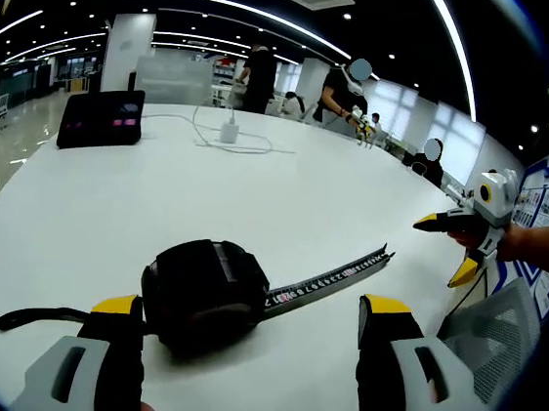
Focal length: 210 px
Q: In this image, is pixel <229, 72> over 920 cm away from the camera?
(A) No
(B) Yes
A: (A) No
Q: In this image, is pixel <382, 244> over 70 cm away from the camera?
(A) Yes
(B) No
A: (B) No
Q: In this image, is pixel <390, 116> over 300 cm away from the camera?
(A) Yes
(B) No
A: (A) Yes
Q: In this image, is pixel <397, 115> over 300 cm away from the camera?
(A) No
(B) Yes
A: (B) Yes
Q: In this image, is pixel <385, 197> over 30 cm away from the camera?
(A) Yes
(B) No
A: (A) Yes
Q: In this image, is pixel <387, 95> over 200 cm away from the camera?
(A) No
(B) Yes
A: (B) Yes
